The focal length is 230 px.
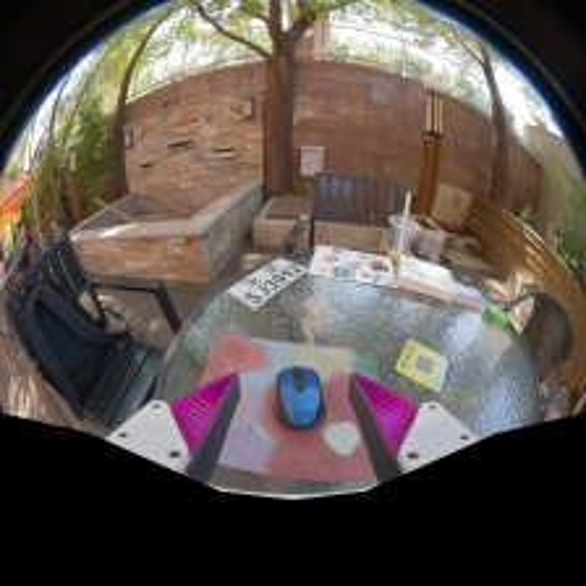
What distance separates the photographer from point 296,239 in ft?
2.84

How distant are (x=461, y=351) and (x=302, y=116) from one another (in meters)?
3.27

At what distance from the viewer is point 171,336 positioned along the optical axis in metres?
1.25

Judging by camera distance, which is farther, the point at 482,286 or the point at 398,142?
the point at 398,142

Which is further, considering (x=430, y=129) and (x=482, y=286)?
(x=482, y=286)

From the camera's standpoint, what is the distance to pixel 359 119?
2.37m

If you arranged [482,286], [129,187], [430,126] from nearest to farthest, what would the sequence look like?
1. [430,126]
2. [482,286]
3. [129,187]

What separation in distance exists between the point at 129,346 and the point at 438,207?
379.3 centimetres

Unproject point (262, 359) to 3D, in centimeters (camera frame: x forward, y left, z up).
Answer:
(33.1, 4.5, -10.1)

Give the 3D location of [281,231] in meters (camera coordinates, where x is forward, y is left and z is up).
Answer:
(2.131, 0.115, 0.579)

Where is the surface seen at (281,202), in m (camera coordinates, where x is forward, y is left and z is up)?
(2.601, 0.145, 1.073)

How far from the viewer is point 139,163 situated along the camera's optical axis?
2.63 m

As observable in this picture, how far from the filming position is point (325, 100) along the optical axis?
224.1 cm

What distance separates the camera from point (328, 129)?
2.52 m

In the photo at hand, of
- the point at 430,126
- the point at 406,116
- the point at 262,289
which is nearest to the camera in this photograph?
the point at 262,289

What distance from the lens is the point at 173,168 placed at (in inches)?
108.47

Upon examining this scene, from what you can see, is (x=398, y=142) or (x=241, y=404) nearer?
(x=241, y=404)

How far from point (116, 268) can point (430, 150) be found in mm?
3190

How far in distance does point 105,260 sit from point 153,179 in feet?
6.46

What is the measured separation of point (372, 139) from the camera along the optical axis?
2.53 meters

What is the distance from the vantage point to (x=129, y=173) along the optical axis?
273.0cm

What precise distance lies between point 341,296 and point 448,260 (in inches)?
99.46

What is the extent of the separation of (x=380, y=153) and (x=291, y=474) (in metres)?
3.50
